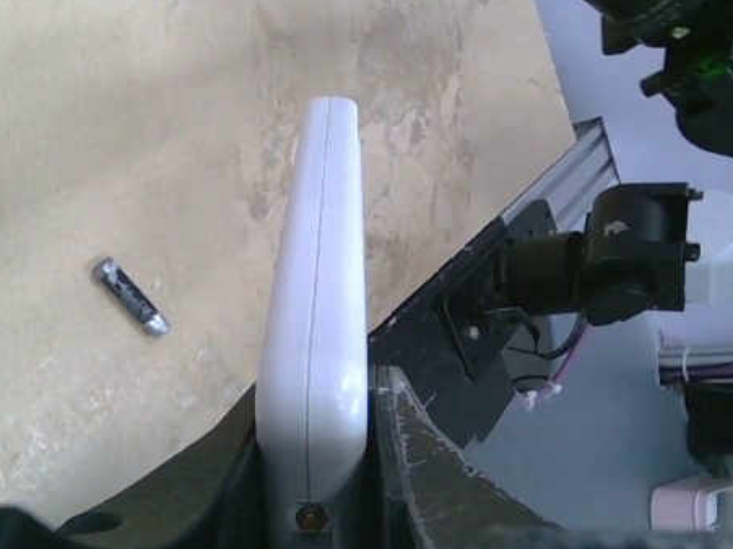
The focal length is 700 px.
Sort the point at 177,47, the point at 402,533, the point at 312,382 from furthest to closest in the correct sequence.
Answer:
the point at 177,47
the point at 312,382
the point at 402,533

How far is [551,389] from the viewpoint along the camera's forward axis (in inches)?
23.31

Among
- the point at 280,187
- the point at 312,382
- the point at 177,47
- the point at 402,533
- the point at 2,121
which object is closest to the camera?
the point at 402,533

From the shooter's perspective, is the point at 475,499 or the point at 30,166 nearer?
the point at 475,499

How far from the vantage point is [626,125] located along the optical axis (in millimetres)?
754

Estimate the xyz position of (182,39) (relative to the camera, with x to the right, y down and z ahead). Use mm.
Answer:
(-94, -120, 355)

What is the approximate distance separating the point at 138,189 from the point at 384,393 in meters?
0.240

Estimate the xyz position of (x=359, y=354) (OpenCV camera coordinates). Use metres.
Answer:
(-0.001, 0.012, 0.107)

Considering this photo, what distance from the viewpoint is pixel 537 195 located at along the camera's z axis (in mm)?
635

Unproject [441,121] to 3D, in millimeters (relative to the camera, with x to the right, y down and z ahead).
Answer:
(57, -118, 534)

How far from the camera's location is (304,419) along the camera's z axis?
99 millimetres

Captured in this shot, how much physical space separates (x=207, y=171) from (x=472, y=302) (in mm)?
238

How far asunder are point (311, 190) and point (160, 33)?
0.242 metres

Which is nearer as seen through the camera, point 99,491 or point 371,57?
point 99,491

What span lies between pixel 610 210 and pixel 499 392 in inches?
6.35

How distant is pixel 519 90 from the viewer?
0.641 m

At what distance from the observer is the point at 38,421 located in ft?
0.923

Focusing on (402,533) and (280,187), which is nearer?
(402,533)

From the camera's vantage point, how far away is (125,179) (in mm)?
323

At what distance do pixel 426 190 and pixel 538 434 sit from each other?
230 millimetres

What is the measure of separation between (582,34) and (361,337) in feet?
2.298

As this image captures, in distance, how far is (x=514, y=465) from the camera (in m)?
0.545

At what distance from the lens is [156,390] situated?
12.73 inches
